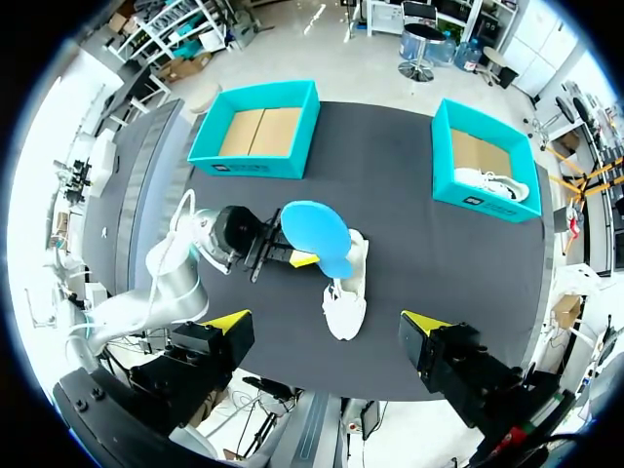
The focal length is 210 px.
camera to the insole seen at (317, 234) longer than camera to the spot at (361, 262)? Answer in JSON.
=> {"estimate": false}
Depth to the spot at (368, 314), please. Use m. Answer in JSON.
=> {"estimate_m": 0.54}
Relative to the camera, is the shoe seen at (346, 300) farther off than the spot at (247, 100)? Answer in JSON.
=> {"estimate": false}
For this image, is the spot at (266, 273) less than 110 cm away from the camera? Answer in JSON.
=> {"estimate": true}
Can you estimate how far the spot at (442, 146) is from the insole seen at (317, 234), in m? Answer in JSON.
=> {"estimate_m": 0.49}
